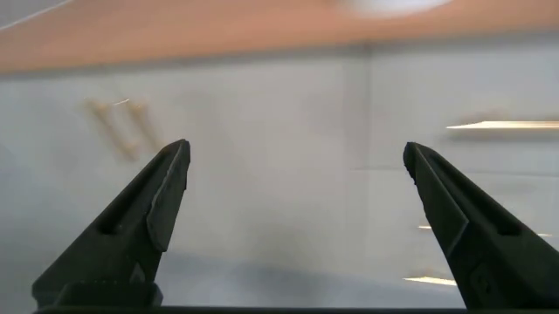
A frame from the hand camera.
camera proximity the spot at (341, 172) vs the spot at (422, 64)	The spot at (422, 64)
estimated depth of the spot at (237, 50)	37.8 centimetres
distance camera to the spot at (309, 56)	37.9 centimetres
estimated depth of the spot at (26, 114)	60.4 centimetres
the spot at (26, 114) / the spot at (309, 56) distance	61.8 centimetres
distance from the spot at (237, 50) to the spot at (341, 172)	27.7 centimetres
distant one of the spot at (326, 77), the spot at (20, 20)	The spot at (20, 20)
